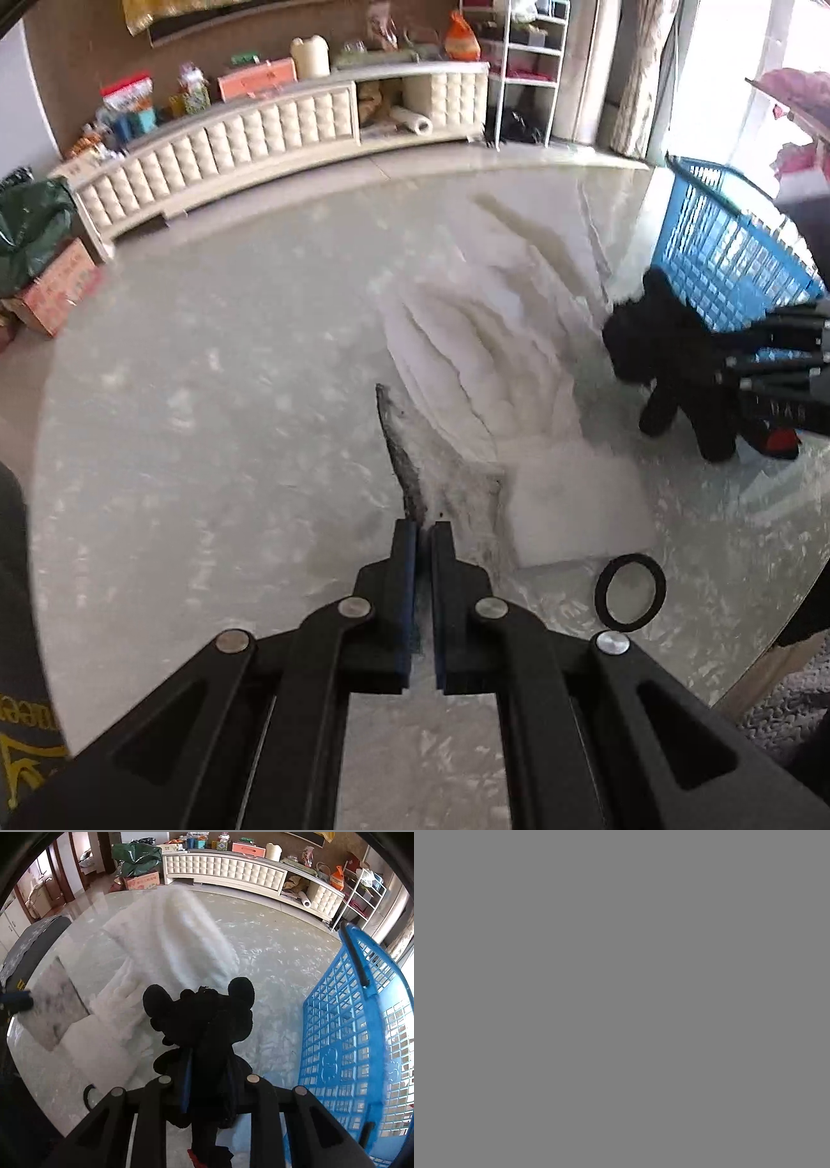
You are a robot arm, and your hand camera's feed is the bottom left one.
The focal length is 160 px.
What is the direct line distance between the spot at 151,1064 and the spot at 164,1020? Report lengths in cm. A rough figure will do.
Around 9 cm.
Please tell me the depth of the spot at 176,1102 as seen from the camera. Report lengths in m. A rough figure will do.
Approximately 0.06 m.
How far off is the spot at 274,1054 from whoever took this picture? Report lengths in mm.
182 mm from the camera.
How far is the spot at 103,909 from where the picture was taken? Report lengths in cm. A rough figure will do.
Approximately 33 cm.
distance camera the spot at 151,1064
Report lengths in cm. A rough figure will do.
Looks like 17 cm.
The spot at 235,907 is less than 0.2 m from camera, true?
nope
